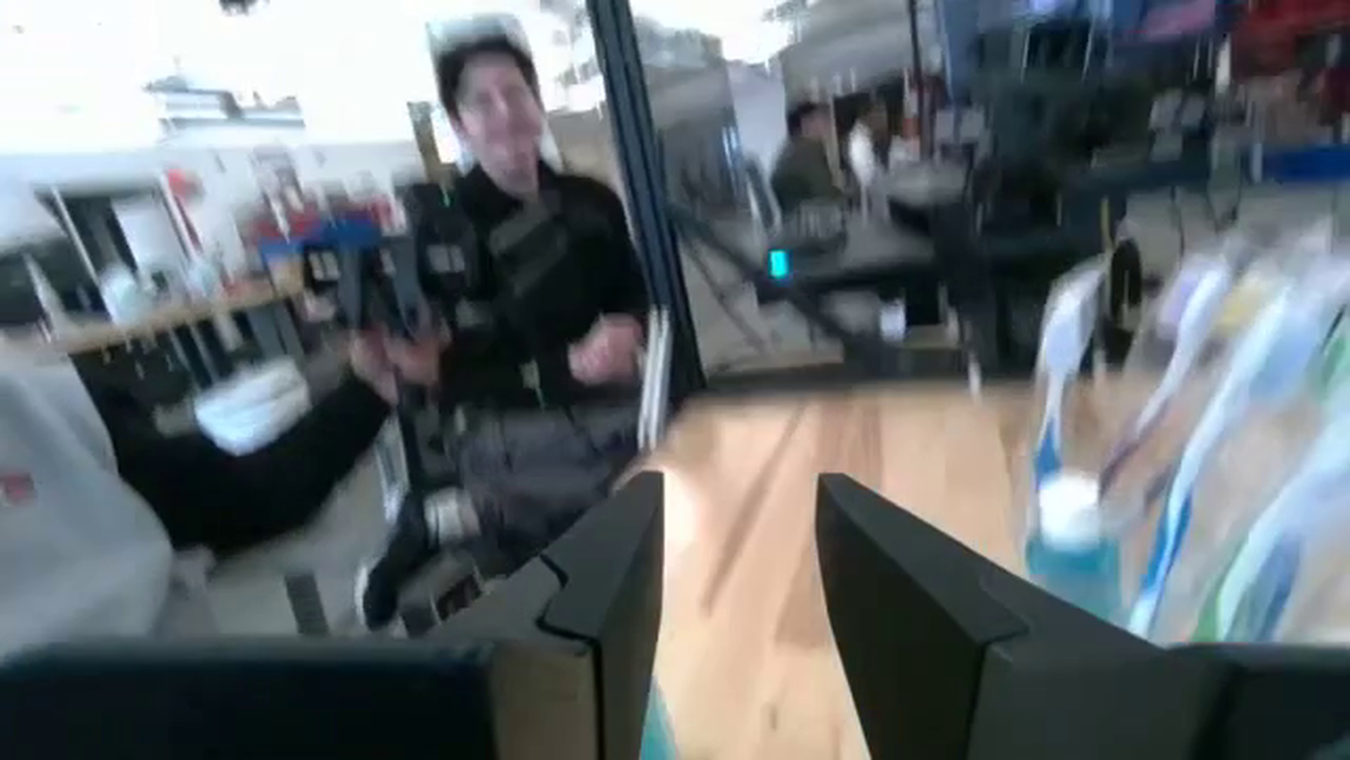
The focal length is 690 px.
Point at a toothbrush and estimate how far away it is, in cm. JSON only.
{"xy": [1273, 357], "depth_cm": 20.6}
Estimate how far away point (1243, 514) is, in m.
0.21
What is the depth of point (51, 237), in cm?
259.0
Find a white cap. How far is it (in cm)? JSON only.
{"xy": [1070, 492], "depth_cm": 28.4}
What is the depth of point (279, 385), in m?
2.63
